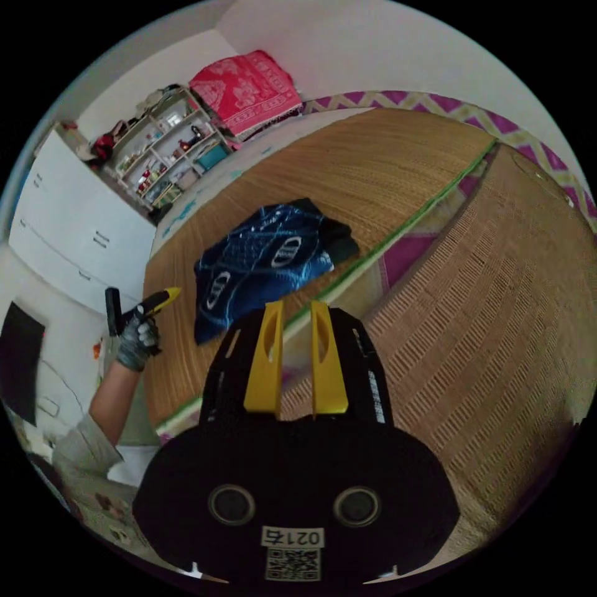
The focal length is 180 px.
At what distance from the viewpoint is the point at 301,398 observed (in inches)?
7.93

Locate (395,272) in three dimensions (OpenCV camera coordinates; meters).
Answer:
(0.132, -0.045, 0.226)

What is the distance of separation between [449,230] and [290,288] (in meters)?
0.283

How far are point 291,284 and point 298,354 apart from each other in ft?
0.344

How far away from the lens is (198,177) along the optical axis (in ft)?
5.554

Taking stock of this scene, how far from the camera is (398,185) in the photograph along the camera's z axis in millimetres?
293

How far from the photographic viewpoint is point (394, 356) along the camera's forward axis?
18.1 centimetres

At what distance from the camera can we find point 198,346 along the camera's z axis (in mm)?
316

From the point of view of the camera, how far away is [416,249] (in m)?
0.224

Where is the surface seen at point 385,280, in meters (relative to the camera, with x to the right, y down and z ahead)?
(0.116, -0.033, 0.227)

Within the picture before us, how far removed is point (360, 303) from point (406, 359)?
0.093 metres

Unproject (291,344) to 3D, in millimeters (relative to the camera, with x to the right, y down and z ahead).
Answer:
(-13, 55, 238)

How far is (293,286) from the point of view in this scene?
26.9 cm

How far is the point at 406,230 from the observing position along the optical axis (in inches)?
9.53

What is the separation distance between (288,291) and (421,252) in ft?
0.700

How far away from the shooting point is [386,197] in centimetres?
29.0
